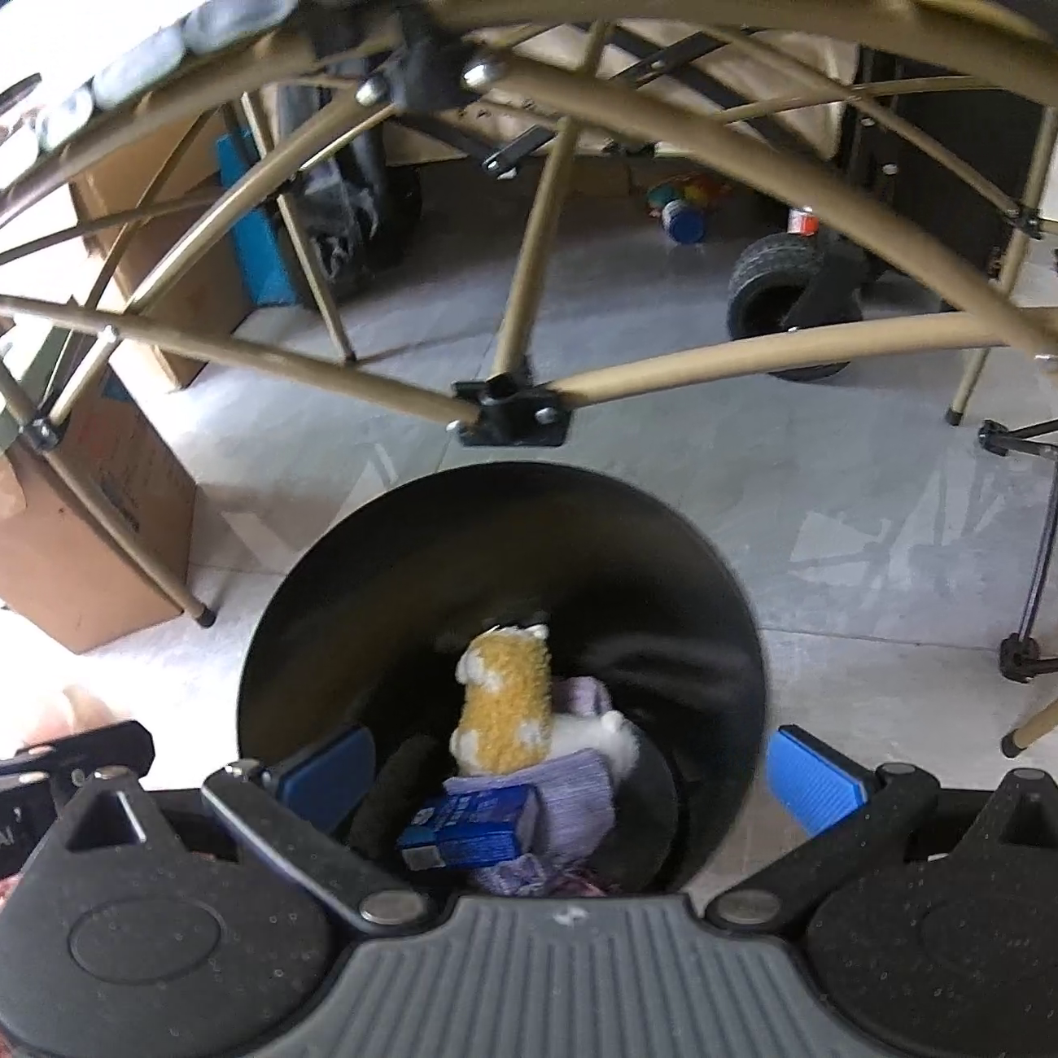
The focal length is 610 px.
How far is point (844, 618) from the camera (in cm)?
52.6
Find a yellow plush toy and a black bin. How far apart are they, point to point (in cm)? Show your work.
Yellow plush toy: at (505, 725), depth ≈ 35.6 cm
Black bin: at (365, 630), depth ≈ 31.6 cm
Offset in the image plane ≈ 9.4 cm
Depth offset = 35.6 − 31.6 = 4.0 cm
Distance = √(offset in the image plane² + depth offset²) = √(9.4² + 4.0²) = 10.2 cm
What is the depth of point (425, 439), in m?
0.69
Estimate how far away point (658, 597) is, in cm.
31.5
